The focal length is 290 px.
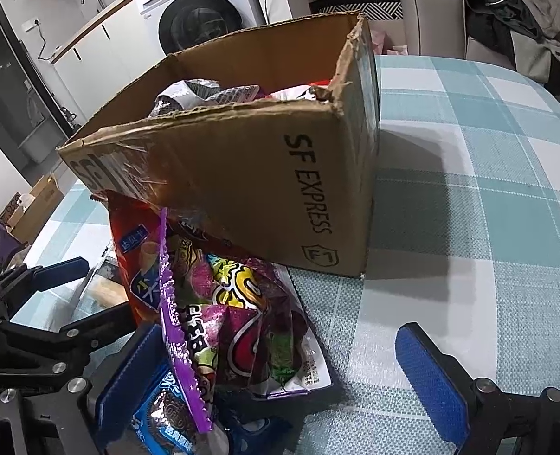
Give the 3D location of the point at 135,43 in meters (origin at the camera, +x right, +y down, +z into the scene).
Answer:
(-1.000, -1.313, 1.503)

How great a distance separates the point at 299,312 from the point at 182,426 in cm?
8.0

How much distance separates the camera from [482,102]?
0.23 metres

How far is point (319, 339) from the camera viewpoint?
13.5 cm

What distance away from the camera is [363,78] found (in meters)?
0.11

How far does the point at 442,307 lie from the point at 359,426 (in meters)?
0.07

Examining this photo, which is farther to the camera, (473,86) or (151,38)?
(151,38)

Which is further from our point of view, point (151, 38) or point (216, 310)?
point (151, 38)

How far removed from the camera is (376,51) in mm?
1434

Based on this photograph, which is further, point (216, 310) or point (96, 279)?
point (96, 279)

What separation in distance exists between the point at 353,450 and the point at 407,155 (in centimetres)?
20.2

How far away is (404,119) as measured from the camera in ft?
0.78

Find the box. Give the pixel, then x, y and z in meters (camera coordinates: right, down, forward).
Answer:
(257,177), at (-0.009, -0.019, 0.109)

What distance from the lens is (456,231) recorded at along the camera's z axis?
151 mm

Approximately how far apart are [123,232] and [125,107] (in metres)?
0.15

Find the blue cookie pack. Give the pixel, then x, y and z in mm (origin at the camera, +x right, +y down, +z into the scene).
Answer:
(183,432), at (-41, 86, 92)

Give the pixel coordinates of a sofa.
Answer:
(545,20)

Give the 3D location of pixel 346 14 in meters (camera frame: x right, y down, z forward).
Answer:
(0.048, -0.157, 0.161)

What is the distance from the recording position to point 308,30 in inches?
7.17

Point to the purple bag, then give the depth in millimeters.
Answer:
(239, 321), 97 millimeters

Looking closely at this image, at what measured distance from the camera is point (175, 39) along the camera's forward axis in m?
1.31
